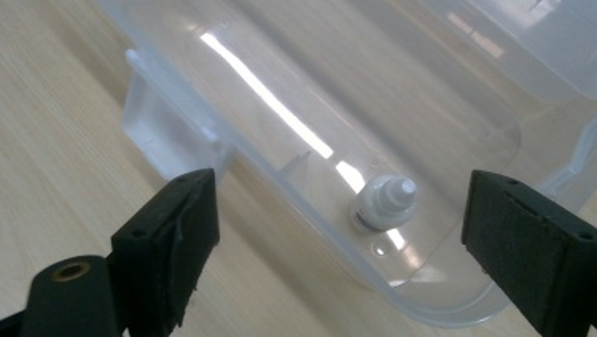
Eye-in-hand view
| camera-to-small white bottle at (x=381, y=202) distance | 17.6 cm |
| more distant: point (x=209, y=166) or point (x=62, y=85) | Point (x=62, y=85) |
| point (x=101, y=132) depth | 25.4 cm |
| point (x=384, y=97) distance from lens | 26.3 cm |
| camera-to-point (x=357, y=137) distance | 25.4 cm |
